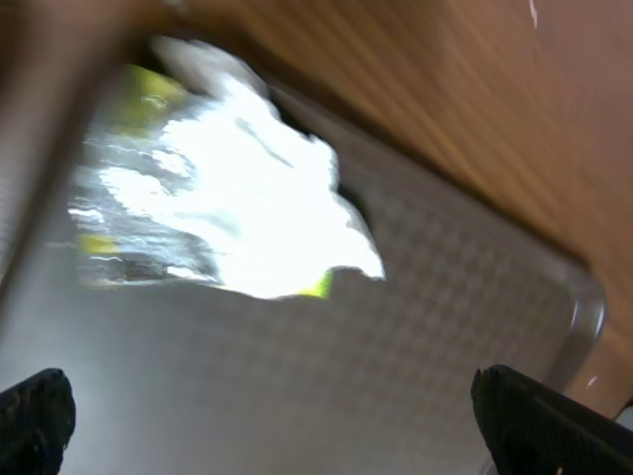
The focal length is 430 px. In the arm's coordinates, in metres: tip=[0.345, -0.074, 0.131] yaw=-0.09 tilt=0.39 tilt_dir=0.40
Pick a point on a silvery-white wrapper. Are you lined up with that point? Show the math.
Silvery-white wrapper: pixel (207, 195)
Going straight down, the gripper lands at: (187, 250)
Error right in the picture ≈ 0.009 m
Error up in the picture ≈ 0.025 m
Picture right, in the arm's axes = (cos(yaw), sin(yaw)) = (cos(-0.09), sin(-0.09)) = (0.996, -0.090)
Picture up, in the arm's axes = (-sin(yaw), cos(yaw)) = (0.090, 0.996)
Move = error right · picture right + error up · picture up = 0.009 · (0.996, -0.090) + 0.025 · (0.090, 0.996) = (0.011, 0.024) m
Goal = tip + move = (0.345, -0.074) + (0.011, 0.024) = (0.356, -0.050) m
Distance to move = √(0.011² + 0.024²) = 0.026 m
Lined up (within 0.02 m)? 0.026 ≥ 0.02, so no
